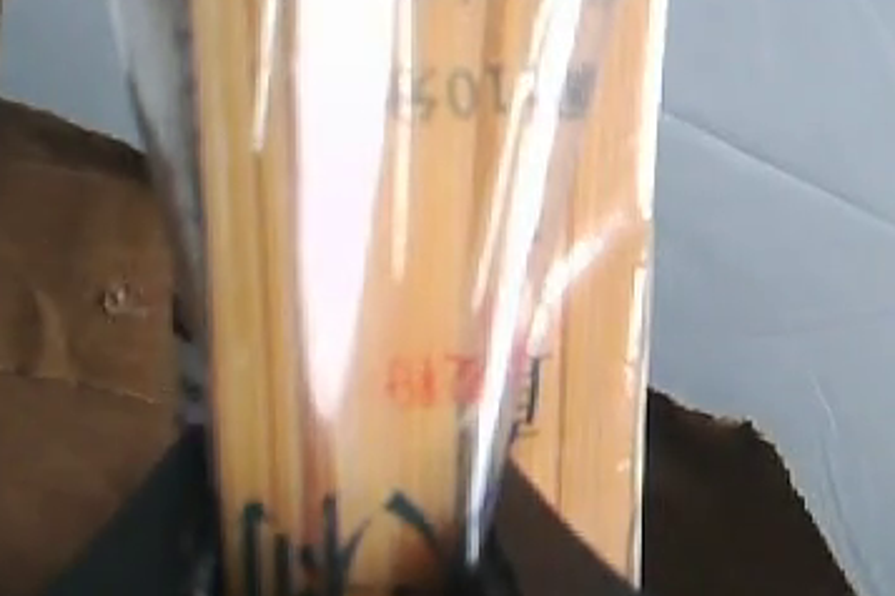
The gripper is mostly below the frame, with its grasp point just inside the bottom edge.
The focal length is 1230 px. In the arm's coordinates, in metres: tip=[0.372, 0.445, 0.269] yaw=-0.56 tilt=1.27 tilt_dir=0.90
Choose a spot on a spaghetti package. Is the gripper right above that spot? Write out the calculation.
Spaghetti package: pixel (412, 108)
Going straight down, the gripper lands at: (336, 579)
Error right in the image ≈ -0.012 m (measured parallel to the ground, though from here the point appears right of the landing spot)
Error up in the image ≈ 0.009 m
Image right, in the arm's axes = (cos(yaw), sin(yaw)) = (cos(-0.56), sin(-0.56)) = (0.847, -0.531)
Image up, in the arm's axes = (-sin(yaw), cos(yaw)) = (0.531, 0.847)
Move = error right * image right + error up * image up = -0.012 * (0.847, -0.531) + 0.009 * (0.531, 0.847) = (-0.005, 0.014) m
New position = tip + move = (0.372, 0.445) + (-0.005, 0.014) = (0.367, 0.459) m
Length of the move = sqrt((-0.005)^2 + 0.014^2) = 0.015 m
Lined up (within 0.02 m)? 0.015 < 0.02, so yes
